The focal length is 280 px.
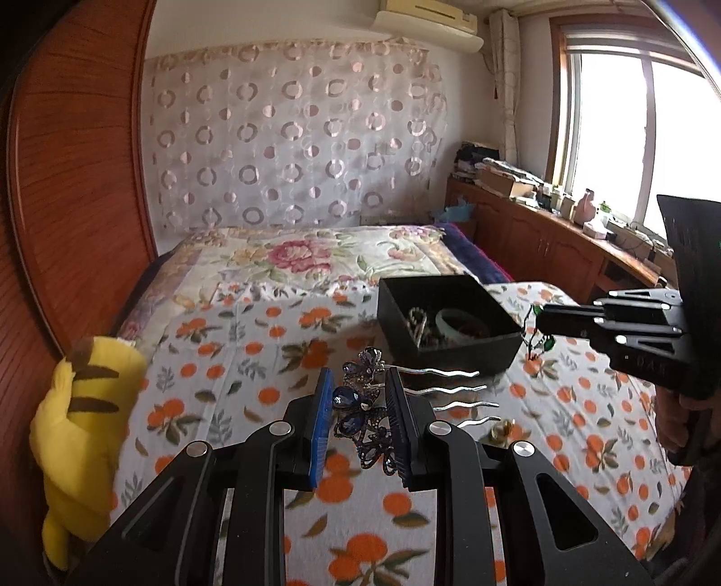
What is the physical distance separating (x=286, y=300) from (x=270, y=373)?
13.4 centimetres

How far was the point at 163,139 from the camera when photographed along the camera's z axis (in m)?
1.35

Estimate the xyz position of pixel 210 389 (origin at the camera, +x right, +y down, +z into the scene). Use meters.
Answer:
(-0.150, 0.082, 0.241)

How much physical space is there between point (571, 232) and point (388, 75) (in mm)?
1651

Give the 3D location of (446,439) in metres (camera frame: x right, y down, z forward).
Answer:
(0.025, 0.039, 0.072)

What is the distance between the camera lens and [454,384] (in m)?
0.27

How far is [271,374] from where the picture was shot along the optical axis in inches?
10.48

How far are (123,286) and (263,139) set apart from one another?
1415 millimetres

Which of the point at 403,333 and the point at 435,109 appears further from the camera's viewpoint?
the point at 435,109

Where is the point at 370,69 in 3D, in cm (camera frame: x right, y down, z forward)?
(7.6, -173.1, 146.9)

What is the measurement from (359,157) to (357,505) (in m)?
2.12

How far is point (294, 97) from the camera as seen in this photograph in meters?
1.49

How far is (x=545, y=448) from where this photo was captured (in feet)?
0.64

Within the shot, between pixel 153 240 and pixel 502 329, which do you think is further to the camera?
pixel 153 240

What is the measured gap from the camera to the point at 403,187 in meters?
2.06

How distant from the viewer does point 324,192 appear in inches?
77.14

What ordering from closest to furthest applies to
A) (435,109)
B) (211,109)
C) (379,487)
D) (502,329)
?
(379,487) < (502,329) < (211,109) < (435,109)

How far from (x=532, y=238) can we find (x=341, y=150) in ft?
4.73

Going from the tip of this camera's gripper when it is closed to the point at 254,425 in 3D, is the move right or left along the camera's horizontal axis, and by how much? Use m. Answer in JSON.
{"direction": "left", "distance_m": 0.092}

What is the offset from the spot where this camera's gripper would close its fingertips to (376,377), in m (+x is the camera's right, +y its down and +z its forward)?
(0.008, -0.001, 0.001)

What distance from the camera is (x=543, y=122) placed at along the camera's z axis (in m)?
1.37

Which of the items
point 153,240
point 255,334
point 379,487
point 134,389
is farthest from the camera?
point 153,240

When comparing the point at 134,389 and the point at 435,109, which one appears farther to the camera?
the point at 435,109

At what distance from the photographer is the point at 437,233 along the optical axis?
141.9 cm

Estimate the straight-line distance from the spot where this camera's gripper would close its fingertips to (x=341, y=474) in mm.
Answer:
110

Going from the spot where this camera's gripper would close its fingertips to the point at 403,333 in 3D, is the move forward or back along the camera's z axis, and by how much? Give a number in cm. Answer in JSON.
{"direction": "forward", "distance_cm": 12.8}

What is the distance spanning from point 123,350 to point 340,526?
0.47 meters
